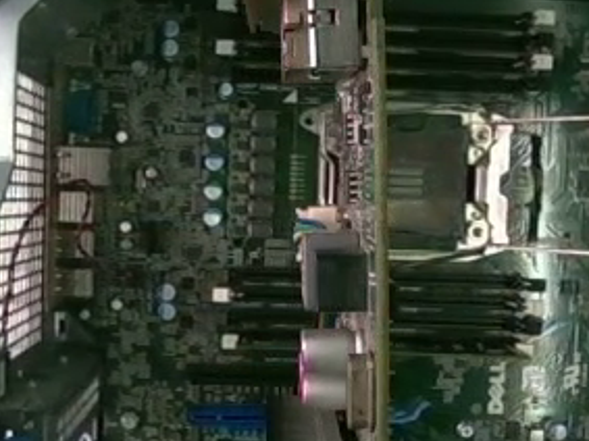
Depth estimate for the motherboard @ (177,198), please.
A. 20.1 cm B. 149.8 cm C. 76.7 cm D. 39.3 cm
D.
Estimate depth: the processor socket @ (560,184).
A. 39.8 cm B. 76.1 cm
A.
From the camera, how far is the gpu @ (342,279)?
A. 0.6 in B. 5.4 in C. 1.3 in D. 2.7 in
B.
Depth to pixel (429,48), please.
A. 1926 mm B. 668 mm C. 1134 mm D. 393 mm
D.
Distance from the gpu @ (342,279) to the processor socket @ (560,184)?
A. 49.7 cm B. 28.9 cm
B.
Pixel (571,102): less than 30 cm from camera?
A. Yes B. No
B.
